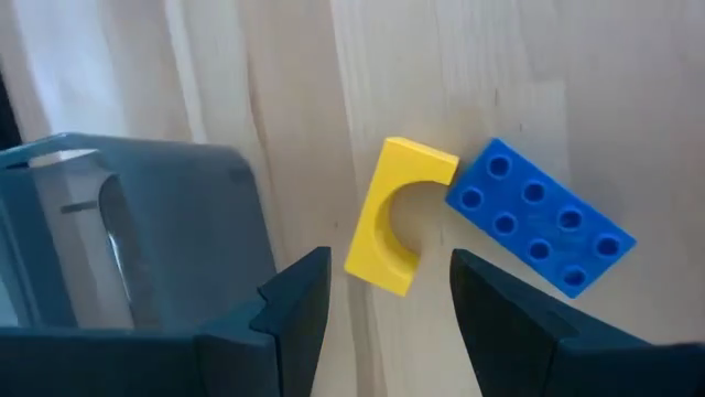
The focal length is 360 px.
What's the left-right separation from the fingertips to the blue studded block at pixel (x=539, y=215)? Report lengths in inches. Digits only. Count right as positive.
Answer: 2.9
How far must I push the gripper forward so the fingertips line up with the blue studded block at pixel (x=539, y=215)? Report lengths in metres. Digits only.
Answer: 0.055
